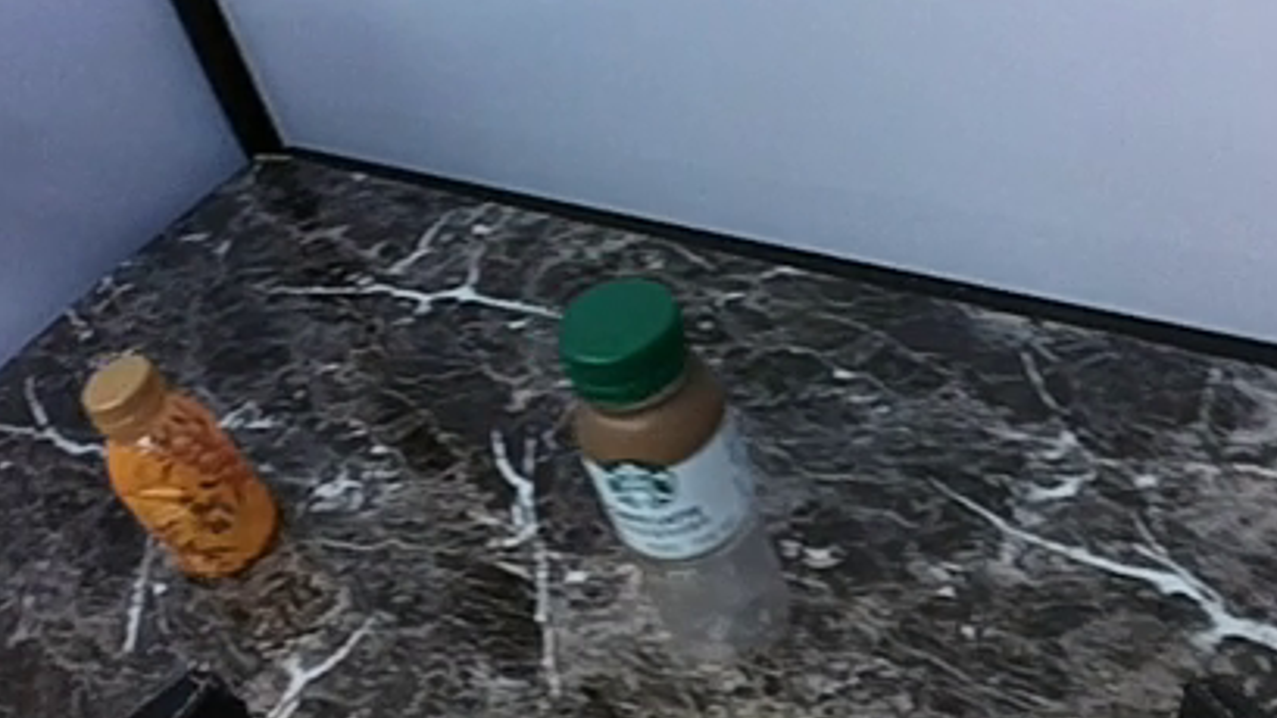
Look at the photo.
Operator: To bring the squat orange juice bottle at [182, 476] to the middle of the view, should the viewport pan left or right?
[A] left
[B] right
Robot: A
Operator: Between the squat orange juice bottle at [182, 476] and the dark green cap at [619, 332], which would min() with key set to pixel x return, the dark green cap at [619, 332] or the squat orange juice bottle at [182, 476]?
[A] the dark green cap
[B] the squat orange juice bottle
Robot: B
